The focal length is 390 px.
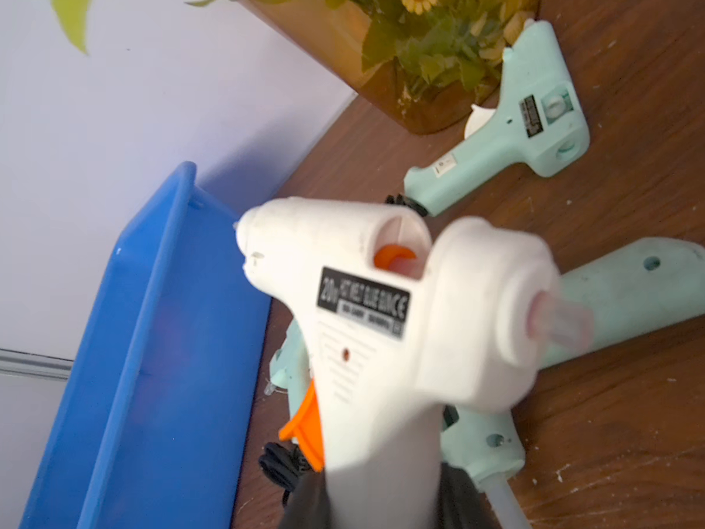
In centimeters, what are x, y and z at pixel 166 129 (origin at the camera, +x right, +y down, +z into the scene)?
(-21.6, -14.8, 47.1)

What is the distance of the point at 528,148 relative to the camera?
8.65 inches

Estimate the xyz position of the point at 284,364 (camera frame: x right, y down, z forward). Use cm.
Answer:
(-5.6, 7.9, 33.5)

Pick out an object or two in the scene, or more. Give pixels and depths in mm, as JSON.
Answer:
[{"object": "white hot melt glue gun", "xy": [364, 332], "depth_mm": 65}]

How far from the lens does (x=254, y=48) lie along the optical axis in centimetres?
41.4

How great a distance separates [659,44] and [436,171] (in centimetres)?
13.0

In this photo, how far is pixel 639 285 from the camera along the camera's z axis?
15.4 centimetres

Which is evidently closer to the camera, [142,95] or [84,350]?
[142,95]

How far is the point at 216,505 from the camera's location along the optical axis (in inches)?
14.37

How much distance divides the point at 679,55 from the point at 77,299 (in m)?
0.809

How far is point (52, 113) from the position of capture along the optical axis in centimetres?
44.3

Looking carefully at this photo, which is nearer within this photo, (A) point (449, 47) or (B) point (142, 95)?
(A) point (449, 47)

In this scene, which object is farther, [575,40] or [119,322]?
[119,322]

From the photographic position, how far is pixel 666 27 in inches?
8.02

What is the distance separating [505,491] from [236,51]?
43.0 centimetres

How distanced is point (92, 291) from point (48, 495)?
290 millimetres

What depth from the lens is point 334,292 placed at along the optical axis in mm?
70

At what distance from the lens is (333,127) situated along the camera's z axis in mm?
459
